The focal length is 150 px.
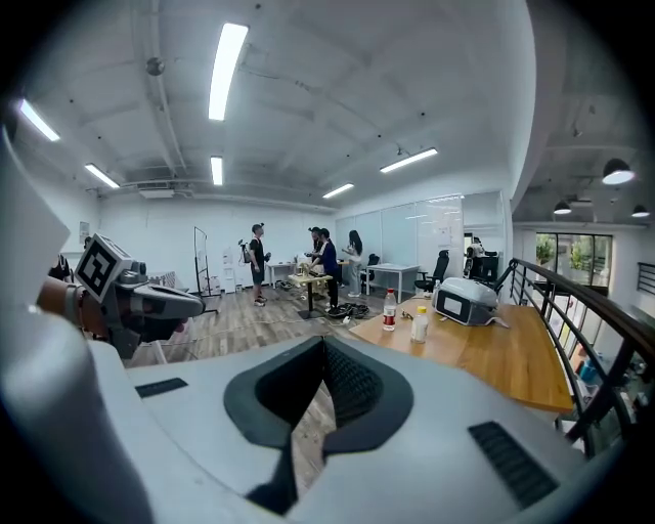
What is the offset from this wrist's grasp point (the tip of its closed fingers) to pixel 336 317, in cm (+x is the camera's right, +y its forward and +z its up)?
(17.6, 252.7, -96.8)

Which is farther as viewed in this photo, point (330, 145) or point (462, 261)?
point (330, 145)

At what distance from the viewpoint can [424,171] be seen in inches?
128.36

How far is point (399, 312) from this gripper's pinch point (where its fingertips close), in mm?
1056

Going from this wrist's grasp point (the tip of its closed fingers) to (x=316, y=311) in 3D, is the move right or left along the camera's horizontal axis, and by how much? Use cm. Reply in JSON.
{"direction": "left", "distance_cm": 18.6}

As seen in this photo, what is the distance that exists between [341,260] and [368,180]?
9.492 ft

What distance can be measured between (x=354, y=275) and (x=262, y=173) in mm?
4260

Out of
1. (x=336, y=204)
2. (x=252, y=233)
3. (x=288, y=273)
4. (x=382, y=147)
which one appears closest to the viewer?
(x=382, y=147)

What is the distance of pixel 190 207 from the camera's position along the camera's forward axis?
3600mm

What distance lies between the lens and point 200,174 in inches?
132.65

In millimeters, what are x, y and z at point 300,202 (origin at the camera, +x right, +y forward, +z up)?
(-927, 5237, 2052)

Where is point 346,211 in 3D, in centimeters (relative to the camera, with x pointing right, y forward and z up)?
(75.9, 574.8, 187.1)

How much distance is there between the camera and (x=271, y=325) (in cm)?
234.0

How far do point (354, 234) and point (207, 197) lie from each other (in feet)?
13.679

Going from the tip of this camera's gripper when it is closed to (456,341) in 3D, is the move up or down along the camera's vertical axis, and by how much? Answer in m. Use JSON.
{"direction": "down", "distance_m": 0.335}

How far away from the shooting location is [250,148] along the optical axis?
3.090 metres

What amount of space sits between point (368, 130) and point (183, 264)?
5908mm

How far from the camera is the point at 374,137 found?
301.3 centimetres

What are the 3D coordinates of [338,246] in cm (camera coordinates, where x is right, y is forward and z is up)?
(46.8, 618.8, 56.4)

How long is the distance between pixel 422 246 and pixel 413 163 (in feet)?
7.308

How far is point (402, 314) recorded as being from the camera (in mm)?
927

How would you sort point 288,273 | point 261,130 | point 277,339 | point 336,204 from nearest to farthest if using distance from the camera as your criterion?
point 277,339 → point 261,130 → point 288,273 → point 336,204

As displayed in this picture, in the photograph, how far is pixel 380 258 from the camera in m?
4.369

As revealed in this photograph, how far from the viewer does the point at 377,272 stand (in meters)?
4.728

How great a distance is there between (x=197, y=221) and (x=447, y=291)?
18.346ft

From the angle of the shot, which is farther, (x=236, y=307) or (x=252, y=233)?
(x=252, y=233)

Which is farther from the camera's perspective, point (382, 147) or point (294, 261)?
point (294, 261)
